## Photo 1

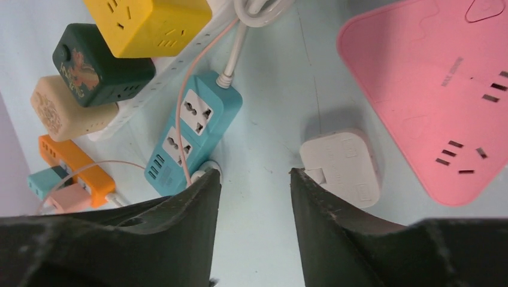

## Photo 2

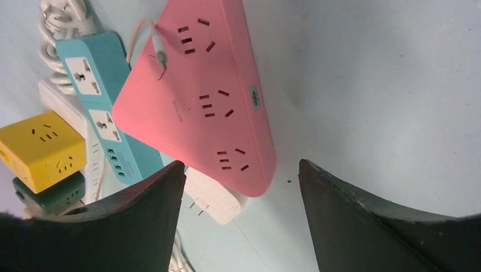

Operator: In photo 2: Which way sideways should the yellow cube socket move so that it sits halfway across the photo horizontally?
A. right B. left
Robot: A
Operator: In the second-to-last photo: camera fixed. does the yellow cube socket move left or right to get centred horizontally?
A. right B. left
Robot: A
